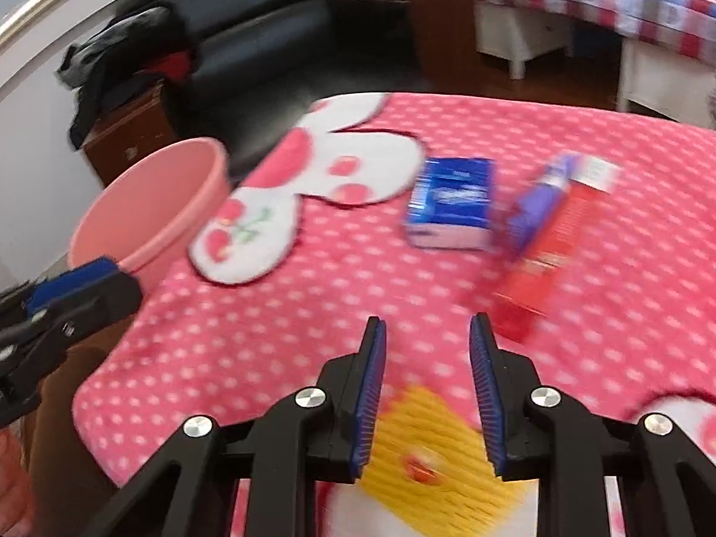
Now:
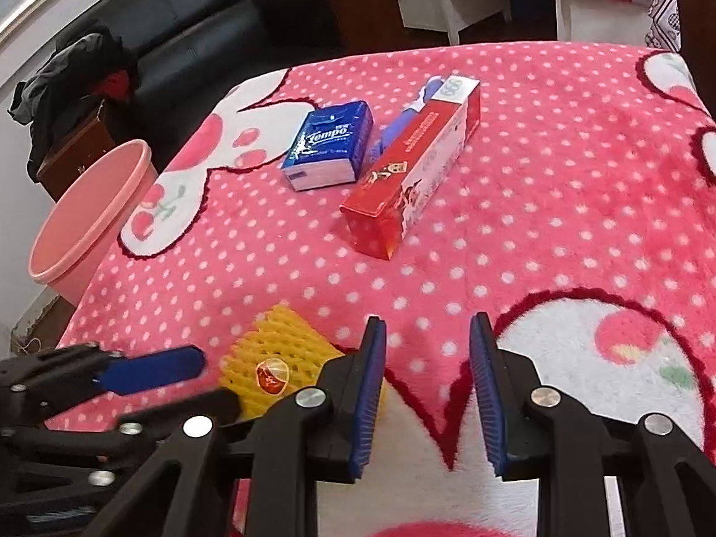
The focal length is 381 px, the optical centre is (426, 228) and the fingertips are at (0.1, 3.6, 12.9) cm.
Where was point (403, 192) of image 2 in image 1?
[552, 282]
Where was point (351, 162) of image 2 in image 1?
[488, 232]
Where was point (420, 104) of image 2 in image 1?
[563, 182]
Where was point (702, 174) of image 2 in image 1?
out of view
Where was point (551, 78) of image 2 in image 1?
[664, 164]
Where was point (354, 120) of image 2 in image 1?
[486, 182]
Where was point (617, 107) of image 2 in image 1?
out of view
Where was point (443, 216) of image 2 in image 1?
[573, 303]
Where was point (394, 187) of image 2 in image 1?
[550, 280]
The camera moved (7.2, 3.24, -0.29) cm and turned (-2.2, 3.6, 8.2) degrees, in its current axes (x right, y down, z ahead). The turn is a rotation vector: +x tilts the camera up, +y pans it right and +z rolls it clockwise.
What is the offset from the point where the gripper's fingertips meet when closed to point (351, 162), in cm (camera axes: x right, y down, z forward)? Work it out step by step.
Same point in image 1: (488, 232)
Lens distortion: small
Corrected for the turn = (488, 232) rotated by (2.2, -3.6, -8.2) degrees = (463, 210)
Parallax in x = 463 − 351 = 112 px
Pixels from centre = 463 − 426 = 37 px
Depth = (focal length × move right − pixels from centre × move ahead) ÷ parallax = (381 × 7.2 − 37 × (-0.29)) ÷ 112 = (2743.2 − (-10.73)) ÷ 112 = 2753.93 ÷ 112 = 24.6 cm
Right of the camera ≈ -5.0 cm
Down from the camera ≈ -4.4 cm
Offset = (right, down, depth) − fingertips = (-5.0, -4.4, 24.6) − (0.1, 3.6, 12.9) = (-5.1, -8.0, 11.7) cm
If I closed now, would that point be between the fingertips? no
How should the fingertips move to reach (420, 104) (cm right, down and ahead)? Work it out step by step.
Same point in image 1: (563, 182)
Lens distortion: small
Corrected for the turn = (563, 182) rotated by (2.2, -3.6, -8.2) degrees = (529, 151)
Parallax in x = 529 − 420 = 109 px
Pixels from centre = 529 − 426 = 103 px
Depth = (focal length × move right − pixels from centre × move ahead) ÷ parallax = (381 × 7.2 − 103 × (-0.29)) ÷ 109 = (2743.2 − (-29.87)) ÷ 109 = 2773.07 ÷ 109 = 25.4 cm
Right of the camera ≈ -0.4 cm
Down from the camera ≈ -8.6 cm
Offset = (right, down, depth) − fingertips = (-0.4, -8.6, 25.4) − (0.1, 3.6, 12.9) = (-0.5, -12.2, 12.5) cm
If I closed now, would that point be between the fingertips? no
